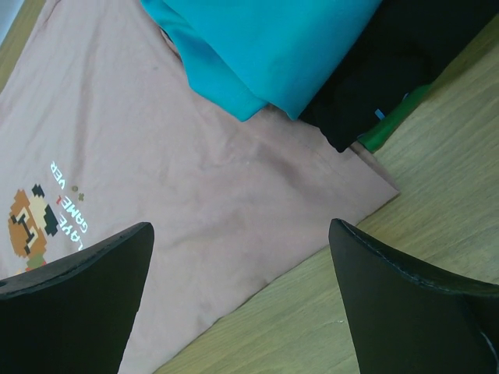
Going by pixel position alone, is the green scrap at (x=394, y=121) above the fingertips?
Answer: Yes.
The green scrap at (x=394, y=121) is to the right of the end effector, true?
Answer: Yes.
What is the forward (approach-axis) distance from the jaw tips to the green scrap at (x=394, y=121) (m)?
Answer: 0.086 m.
